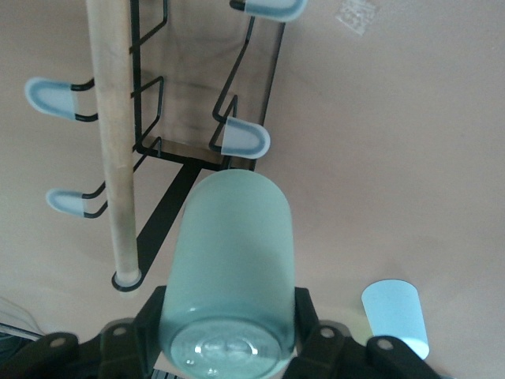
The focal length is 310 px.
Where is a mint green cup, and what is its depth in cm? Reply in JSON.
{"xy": [233, 261], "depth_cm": 12.4}
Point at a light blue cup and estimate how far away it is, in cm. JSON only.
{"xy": [394, 317], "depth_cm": 38.0}
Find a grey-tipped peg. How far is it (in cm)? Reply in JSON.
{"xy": [245, 141], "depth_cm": 15.9}
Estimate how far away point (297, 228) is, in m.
0.383
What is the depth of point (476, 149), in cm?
29.9
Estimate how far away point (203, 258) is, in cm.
12.7
